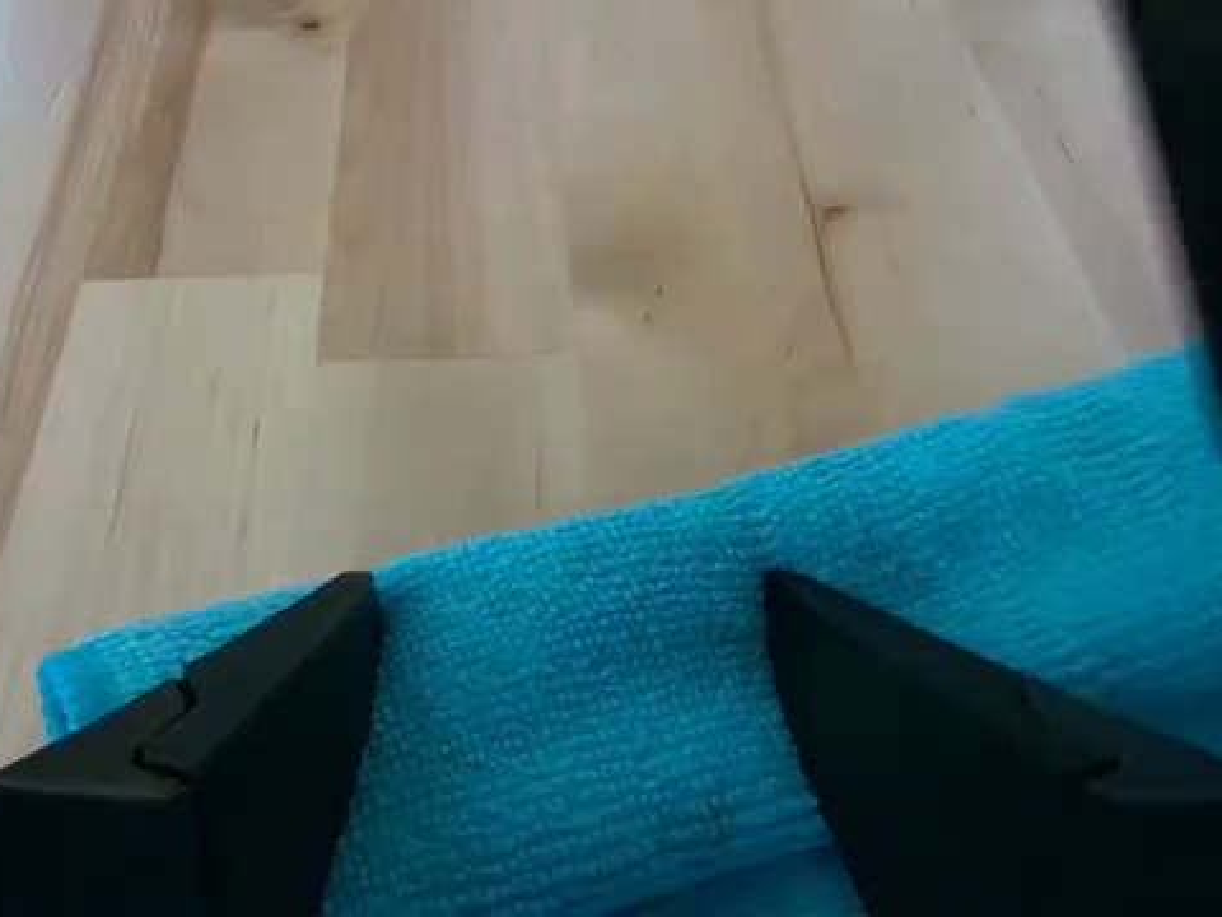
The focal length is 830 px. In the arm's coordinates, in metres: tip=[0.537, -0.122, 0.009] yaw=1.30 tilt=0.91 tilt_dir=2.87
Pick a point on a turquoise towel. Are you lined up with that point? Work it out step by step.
Turquoise towel: at (1047, 523)
Spot straight below the gripper: (574, 610)
Error right in the picture ≈ 0.061 m
Error up in the picture ≈ 0.009 m
Picture right, in the arm's axes = (cos(yaw), sin(yaw)) = (cos(1.30), sin(1.30)) = (0.267, 0.964)
Picture up, in the arm's axes = (-sin(yaw), cos(yaw)) = (-0.964, 0.267)
Move = error right × picture right + error up × picture up = 0.061 × (0.267, 0.964) + 0.009 × (-0.964, 0.267) = (0.008, 0.061) m
Target = tip + move = (0.537, -0.122) + (0.008, 0.061) = (0.545, -0.061) m
Length of the move = √(0.008² + 0.061²) = 0.062 m
Lined up (within 0.02 m)? 0.062 ≥ 0.02, so no
